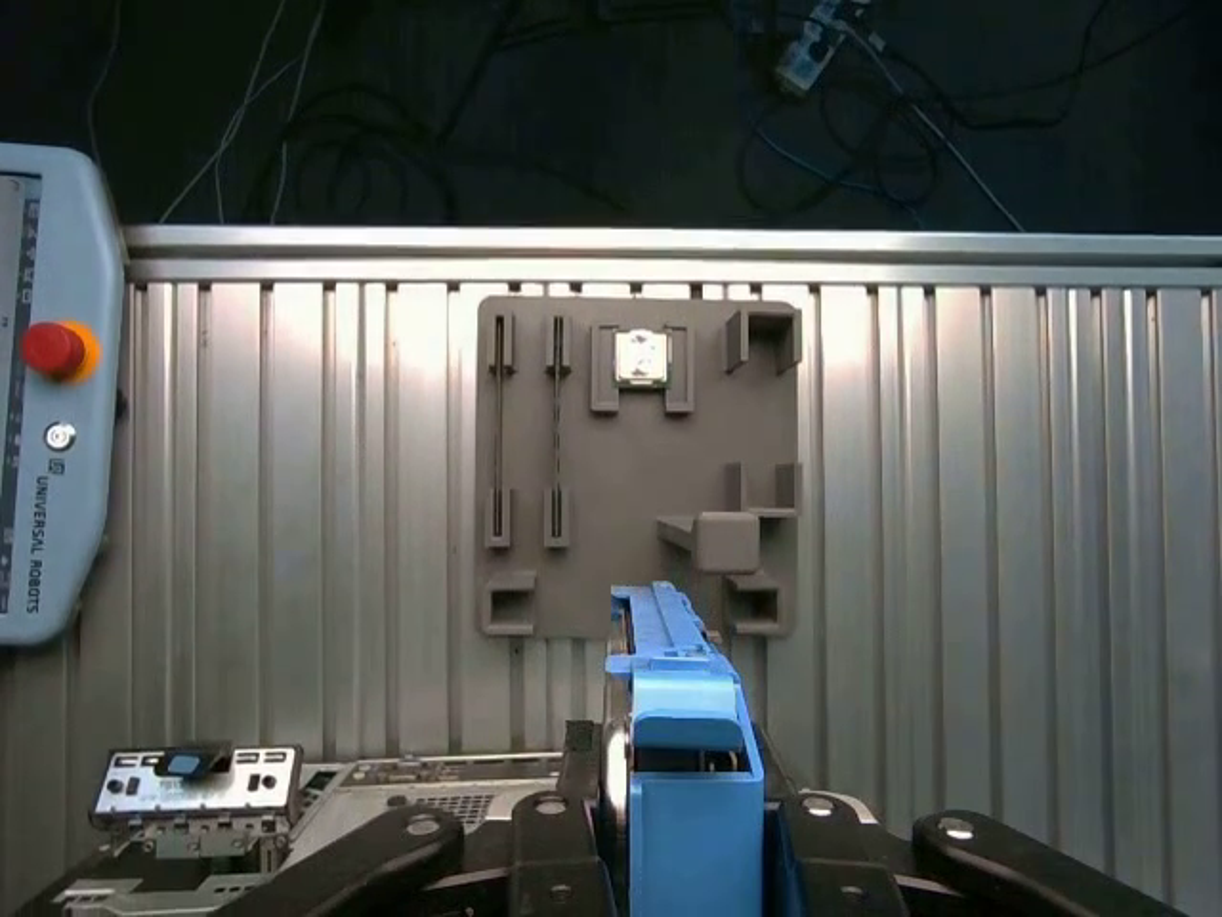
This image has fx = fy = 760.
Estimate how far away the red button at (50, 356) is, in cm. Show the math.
True size ≈ 2.9 cm
Edge pixels: (42, 373), (65, 327)
Size in the image = sqrt((65 - 42)^2 + (373 - 327)^2) = 51 px
Depth = focal length * true size / size in the image = 760 * 2.9 / 51 = 43.2 cm
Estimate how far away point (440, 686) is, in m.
0.481
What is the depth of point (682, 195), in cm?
130.8
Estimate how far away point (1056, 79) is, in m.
1.326
